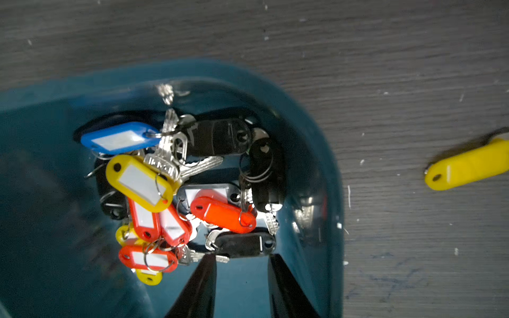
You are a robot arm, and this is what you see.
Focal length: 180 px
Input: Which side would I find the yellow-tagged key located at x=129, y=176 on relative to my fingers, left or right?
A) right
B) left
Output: B
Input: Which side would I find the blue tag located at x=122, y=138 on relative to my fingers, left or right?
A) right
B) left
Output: B
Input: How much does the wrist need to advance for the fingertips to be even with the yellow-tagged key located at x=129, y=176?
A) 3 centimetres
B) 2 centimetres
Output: A
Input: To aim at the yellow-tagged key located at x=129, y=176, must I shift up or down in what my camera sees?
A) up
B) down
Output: A
